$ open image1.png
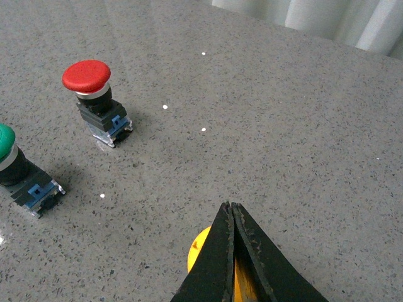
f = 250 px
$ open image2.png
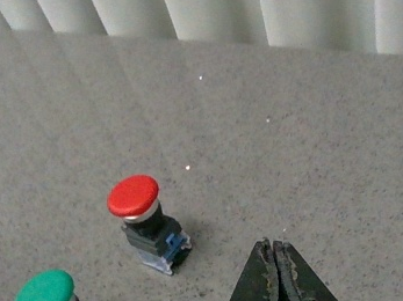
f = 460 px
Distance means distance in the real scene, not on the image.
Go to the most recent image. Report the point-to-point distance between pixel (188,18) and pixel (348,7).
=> About 20.9 centimetres, straight-line.
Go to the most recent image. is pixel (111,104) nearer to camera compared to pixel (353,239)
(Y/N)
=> N
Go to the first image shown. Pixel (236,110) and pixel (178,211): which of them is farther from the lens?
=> Pixel (236,110) is further away.
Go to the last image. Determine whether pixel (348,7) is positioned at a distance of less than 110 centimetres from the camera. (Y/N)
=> Y
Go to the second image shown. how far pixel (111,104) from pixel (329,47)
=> roughly 27.0 centimetres
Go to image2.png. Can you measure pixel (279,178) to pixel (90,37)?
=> Around 46.7 centimetres.
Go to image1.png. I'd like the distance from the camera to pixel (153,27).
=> The camera is 37.4 centimetres from pixel (153,27).
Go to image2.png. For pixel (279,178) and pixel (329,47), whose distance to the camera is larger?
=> I'd go with pixel (329,47).
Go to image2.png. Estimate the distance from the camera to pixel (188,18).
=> Roughly 61.8 centimetres from the viewpoint.
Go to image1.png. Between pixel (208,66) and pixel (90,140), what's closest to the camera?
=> Pixel (90,140), it seems.
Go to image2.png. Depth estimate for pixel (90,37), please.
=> The depth is 73.6 centimetres.
